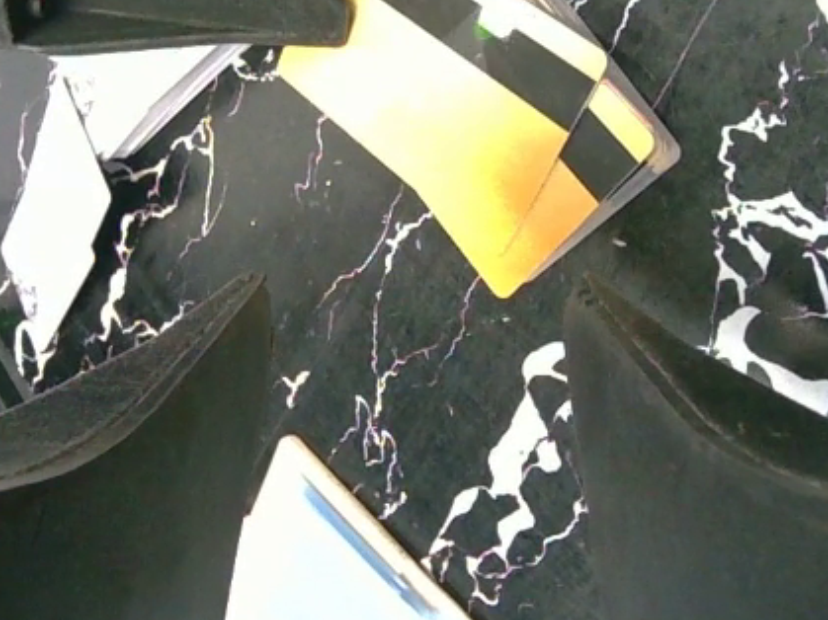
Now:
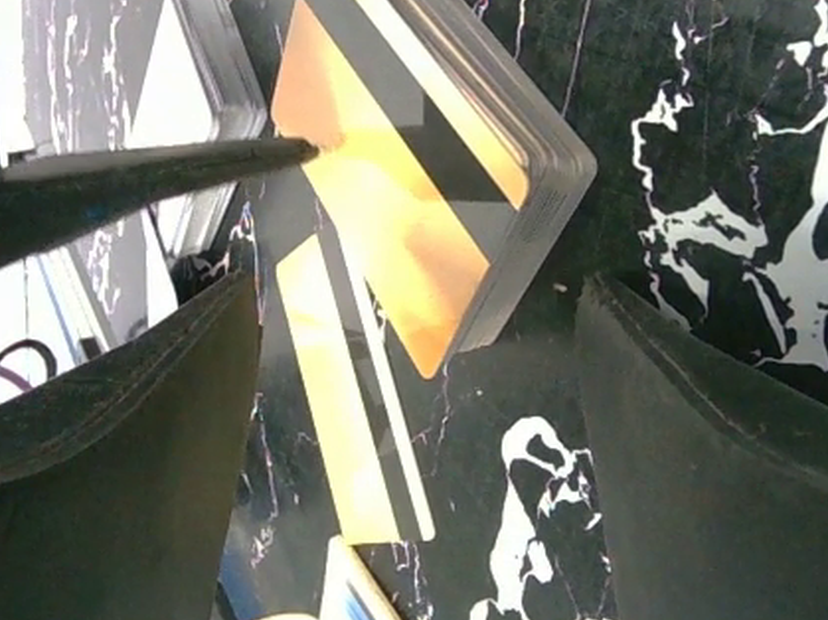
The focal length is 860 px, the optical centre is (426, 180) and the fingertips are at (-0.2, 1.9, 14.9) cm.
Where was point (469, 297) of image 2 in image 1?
[559, 241]
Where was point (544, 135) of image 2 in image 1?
[651, 126]
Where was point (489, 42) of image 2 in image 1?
[586, 34]
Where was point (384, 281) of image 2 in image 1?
[461, 220]
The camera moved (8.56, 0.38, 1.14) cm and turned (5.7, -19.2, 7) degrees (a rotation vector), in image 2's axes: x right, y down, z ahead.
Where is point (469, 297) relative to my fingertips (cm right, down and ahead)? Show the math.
In image 1: (559, 241)
Lens distortion: small
Corrected for the turn = (559, 241) rotated by (-5.7, 19.2, -7) degrees = (900, 303)
Disparity in x = 900 − 469 = 431 px
Pixels from centre = 900 − 426 = 474 px
Depth = (focal length × move right − pixels from centre × move ahead) / disparity = (860 × 8.56 − 474 × 1.14) / 431 = (7361.6 − 540.36) / 431 = 6821.24 / 431 = 15.8 cm
Right of the camera = (x − centre x) × depth / focal length = (469 − 426) × 15.8 / 860 = 0.8 cm
Down from the camera = (y − centre y) × depth / focal length = (297 − 180) × 15.8 / 860 = 2.1 cm
Offset = (right, down, depth) − fingertips = (0.8, 2.1, 15.8) − (-0.2, 1.9, 14.9) = (1.0, 0.2, 0.9) cm
Between the fingers? yes
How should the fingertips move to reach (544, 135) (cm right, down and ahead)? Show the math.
In image 1: (651, 126)
Lens distortion: small
Corrected for the turn = (651, 126) rotated by (-5.7, 19.2, -7) degrees = (996, 159)
Disparity in x = 996 − 544 = 452 px
Pixels from centre = 996 − 426 = 570 px
Depth = (focal length × move right − pixels from centre × move ahead) / disparity = (860 × 8.56 − 570 × 1.14) / 452 = (7361.6 − 649.8) / 452 = 6711.8 / 452 = 14.8 cm
Right of the camera = (x − centre x) × depth / focal length = (544 − 426) × 14.8 / 860 = 2.0 cm
Down from the camera = (y − centre y) × depth / focal length = (135 − 180) × 14.8 / 860 = -0.8 cm
Offset = (right, down, depth) − fingertips = (2.0, -0.8, 14.8) − (-0.2, 1.9, 14.9) = (2.2, -2.7, -0.1) cm
Between the fingers? no
